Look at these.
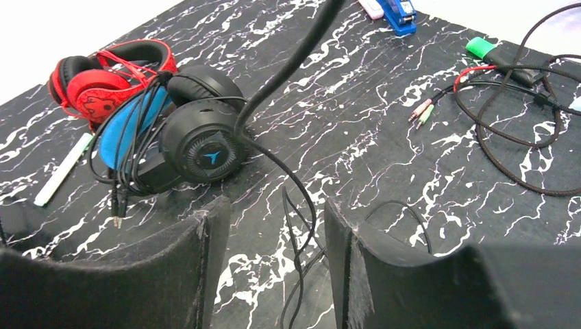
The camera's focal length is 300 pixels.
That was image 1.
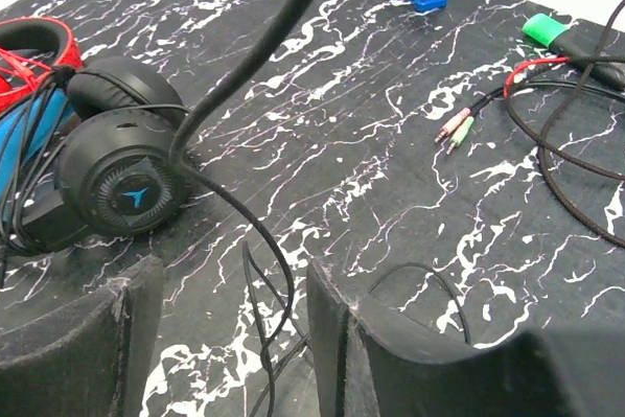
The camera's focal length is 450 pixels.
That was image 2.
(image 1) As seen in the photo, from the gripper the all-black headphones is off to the left.
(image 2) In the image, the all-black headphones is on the left.
